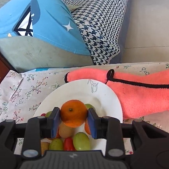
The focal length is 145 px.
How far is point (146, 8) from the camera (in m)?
1.052
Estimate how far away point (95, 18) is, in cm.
50.2
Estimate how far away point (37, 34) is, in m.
0.366
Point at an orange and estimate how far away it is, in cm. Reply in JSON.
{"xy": [73, 113], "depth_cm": 13.2}
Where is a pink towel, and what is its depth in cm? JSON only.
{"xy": [156, 94], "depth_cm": 18.9}
